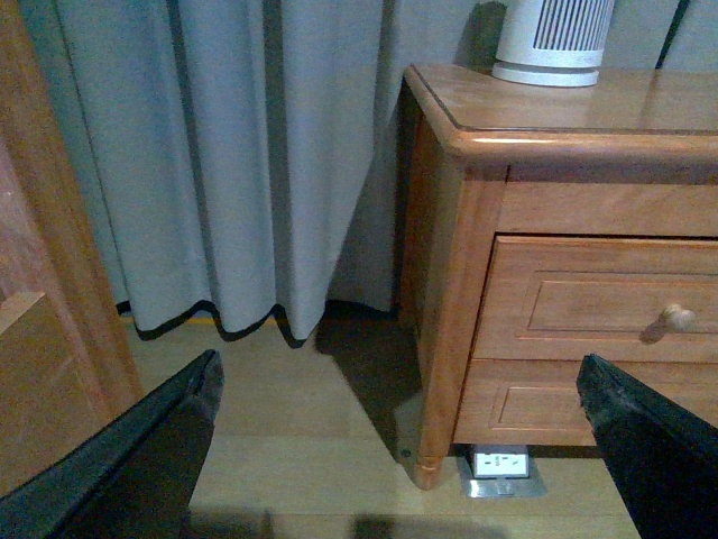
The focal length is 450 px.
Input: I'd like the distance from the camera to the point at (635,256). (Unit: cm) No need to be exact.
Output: 41
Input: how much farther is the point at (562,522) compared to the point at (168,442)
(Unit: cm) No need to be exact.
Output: 52
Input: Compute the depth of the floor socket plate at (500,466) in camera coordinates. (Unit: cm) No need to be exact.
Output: 64
